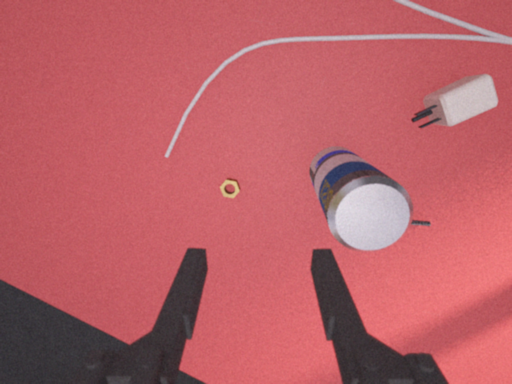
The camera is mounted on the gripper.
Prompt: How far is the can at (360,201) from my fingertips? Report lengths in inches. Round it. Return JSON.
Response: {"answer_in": 3}

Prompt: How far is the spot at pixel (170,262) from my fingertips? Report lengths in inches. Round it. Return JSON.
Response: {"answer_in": 10}

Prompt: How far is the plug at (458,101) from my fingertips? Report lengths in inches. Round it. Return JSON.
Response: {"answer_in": 9}

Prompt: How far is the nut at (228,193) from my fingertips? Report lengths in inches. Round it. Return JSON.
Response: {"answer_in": 8}

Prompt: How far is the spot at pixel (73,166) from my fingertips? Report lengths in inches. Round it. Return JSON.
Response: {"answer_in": 12}

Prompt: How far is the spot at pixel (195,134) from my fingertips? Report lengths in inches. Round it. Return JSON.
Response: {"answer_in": 8}

